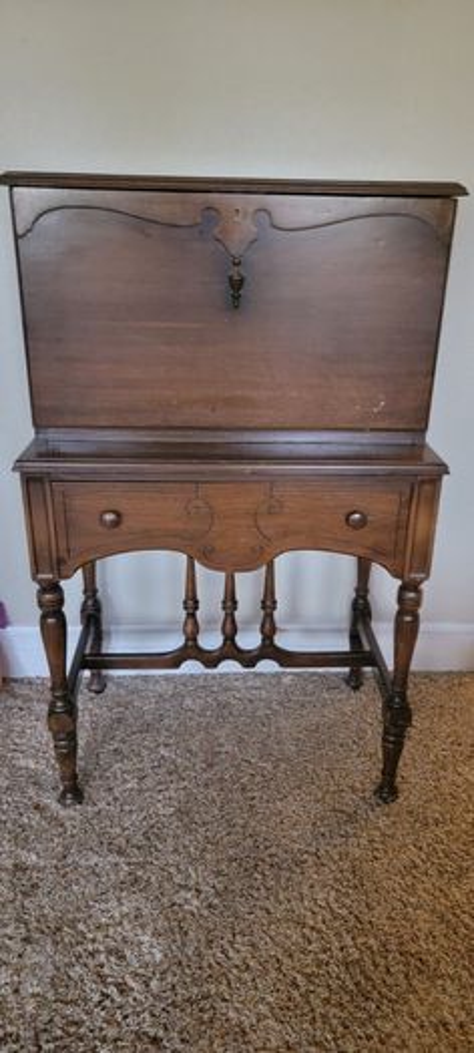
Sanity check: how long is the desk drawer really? around 0.64 meters
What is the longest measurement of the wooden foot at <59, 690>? around 0.43 meters
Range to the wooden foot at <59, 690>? around 1.72 meters
